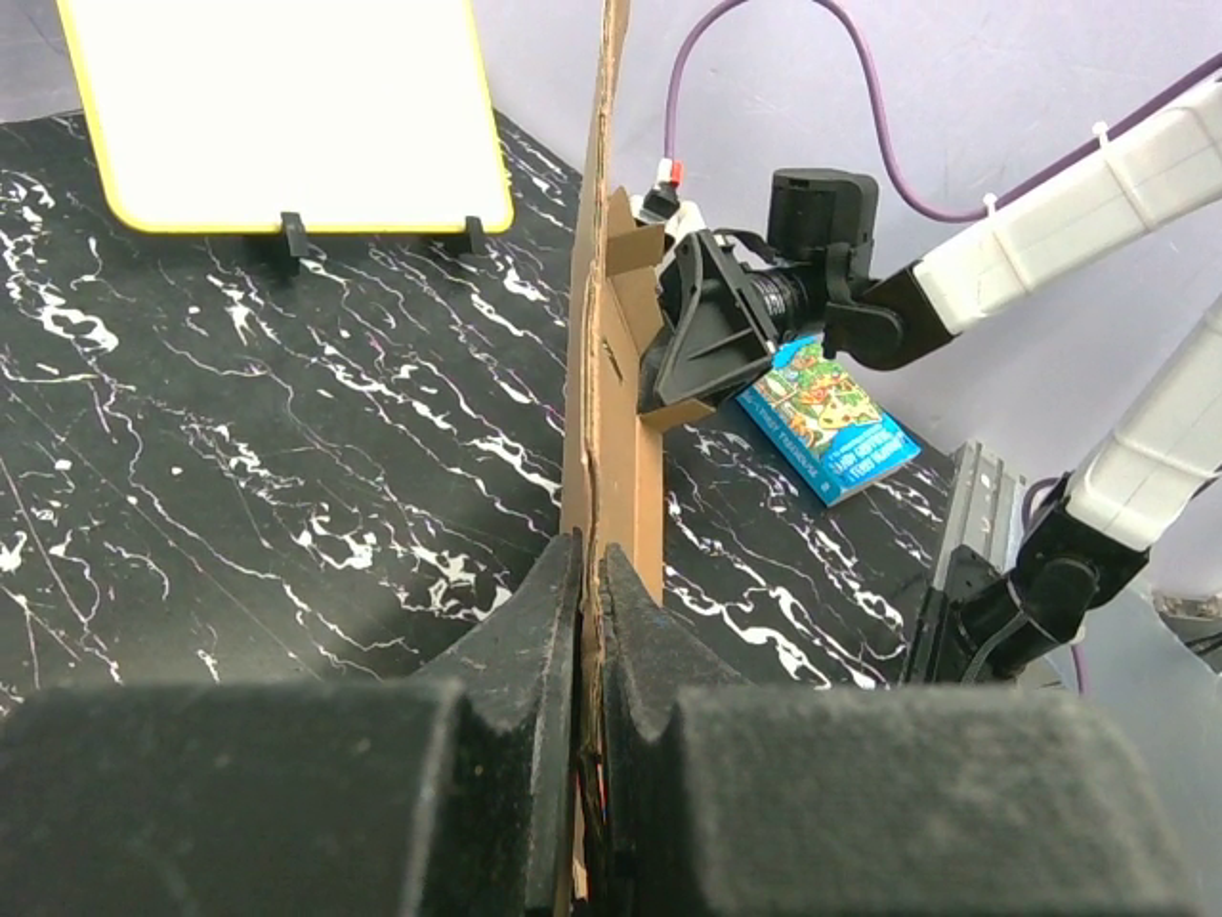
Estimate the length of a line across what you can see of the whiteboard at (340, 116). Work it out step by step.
True size ≈ 29.4 cm
Endpoints: (86, 116), (491, 116)
Size in pixels = 491 − 86 = 405 px
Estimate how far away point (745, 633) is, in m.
0.487
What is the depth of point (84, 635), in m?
0.318
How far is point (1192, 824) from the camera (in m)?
0.563
